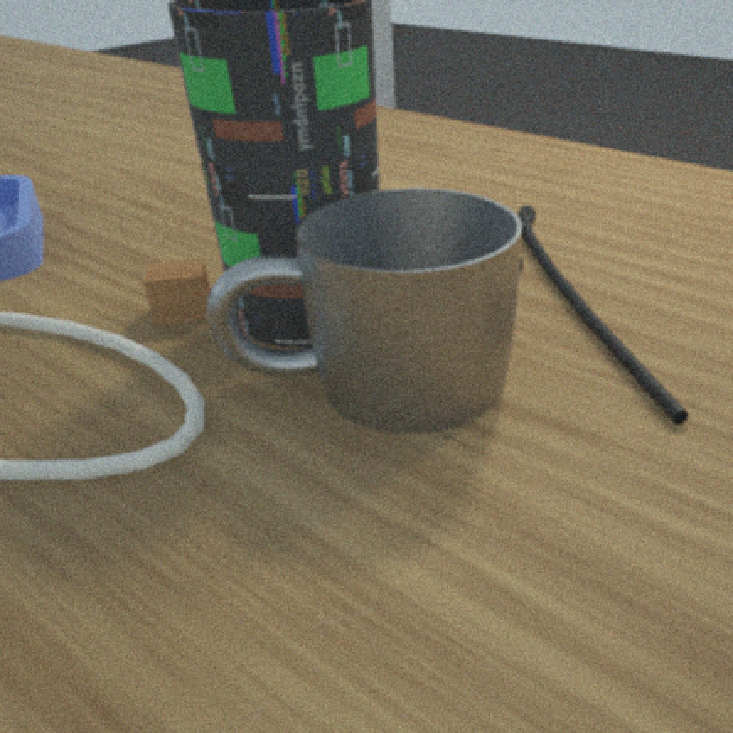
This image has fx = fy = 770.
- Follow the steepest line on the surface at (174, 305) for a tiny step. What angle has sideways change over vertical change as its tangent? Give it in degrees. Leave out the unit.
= 0
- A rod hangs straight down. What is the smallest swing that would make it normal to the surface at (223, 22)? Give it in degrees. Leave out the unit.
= 89
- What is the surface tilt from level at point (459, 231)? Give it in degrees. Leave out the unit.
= 89
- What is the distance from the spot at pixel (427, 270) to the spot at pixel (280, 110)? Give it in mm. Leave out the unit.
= 89
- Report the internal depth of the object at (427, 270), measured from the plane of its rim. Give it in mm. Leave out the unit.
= 62
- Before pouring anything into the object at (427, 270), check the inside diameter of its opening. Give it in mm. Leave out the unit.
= 76
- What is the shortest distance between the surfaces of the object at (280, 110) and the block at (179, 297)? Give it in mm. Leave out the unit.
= 10
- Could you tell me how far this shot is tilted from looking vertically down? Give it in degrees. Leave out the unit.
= 59
